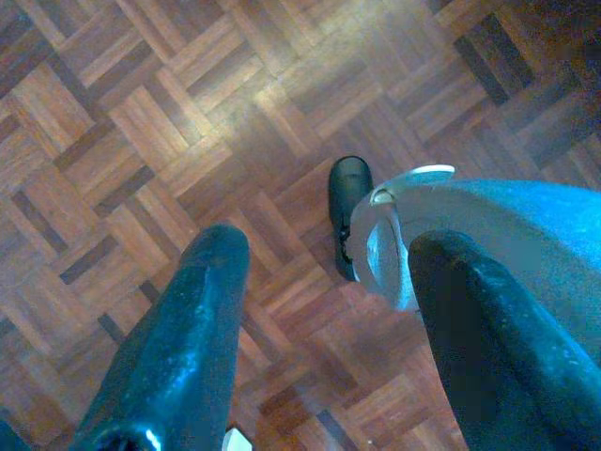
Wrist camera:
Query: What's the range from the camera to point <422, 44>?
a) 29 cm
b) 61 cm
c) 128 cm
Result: b
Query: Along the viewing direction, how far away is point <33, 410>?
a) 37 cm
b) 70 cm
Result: b
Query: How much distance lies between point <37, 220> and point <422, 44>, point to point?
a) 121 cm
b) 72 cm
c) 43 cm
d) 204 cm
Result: b
